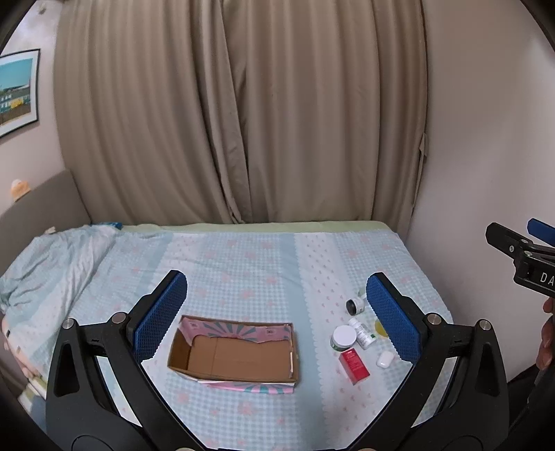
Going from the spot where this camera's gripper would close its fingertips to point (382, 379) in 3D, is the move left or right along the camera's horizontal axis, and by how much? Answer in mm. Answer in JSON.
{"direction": "right", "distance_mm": 269}

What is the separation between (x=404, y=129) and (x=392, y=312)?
42.48 inches

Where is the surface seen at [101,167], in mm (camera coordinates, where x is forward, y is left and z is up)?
(845, 963, 264)

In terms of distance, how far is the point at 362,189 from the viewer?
1028mm

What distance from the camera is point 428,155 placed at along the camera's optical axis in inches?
34.51

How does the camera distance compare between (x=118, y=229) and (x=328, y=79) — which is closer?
(x=328, y=79)

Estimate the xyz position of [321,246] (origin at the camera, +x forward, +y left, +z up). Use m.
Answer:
(0.918, -0.189, -0.130)

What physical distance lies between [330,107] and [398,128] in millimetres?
364

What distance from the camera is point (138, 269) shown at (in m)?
0.771

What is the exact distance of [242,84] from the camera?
2.525 feet

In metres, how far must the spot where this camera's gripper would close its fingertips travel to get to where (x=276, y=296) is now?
0.603

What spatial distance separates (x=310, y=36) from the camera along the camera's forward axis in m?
0.644

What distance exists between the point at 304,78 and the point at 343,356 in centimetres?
98.1

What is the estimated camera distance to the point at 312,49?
0.676m

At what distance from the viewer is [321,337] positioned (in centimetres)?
53.8

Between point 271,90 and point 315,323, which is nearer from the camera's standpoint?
point 315,323

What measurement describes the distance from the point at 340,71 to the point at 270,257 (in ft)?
2.727

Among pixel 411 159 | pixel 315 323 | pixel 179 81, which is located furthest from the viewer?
pixel 411 159

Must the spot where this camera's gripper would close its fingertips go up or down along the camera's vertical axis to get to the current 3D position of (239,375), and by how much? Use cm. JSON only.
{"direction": "down", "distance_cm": 38.6}

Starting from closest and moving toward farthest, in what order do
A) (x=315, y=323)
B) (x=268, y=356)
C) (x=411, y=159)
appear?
(x=268, y=356)
(x=315, y=323)
(x=411, y=159)

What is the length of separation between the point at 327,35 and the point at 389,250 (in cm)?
97.5

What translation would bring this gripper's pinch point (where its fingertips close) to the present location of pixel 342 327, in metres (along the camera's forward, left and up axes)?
(0.408, -0.184, -0.286)

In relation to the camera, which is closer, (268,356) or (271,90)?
(268,356)

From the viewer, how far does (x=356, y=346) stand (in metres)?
0.496

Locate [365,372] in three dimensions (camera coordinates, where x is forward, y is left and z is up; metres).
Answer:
(0.404, -0.220, -0.398)

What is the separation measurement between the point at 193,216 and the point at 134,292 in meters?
0.485

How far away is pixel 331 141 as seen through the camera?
2.838ft
